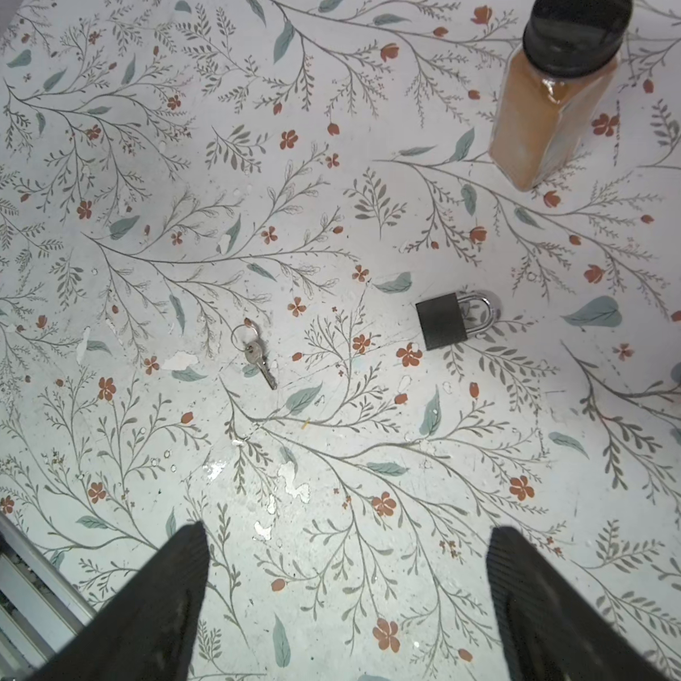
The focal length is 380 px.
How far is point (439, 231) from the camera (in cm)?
27.9
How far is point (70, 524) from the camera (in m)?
0.309
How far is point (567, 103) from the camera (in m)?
0.191
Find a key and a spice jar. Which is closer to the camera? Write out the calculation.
Key: pixel (256, 353), depth: about 29.2 cm
Spice jar: pixel (563, 64), depth: about 17.6 cm
Depths: 17.6 < 29.2
Answer: spice jar
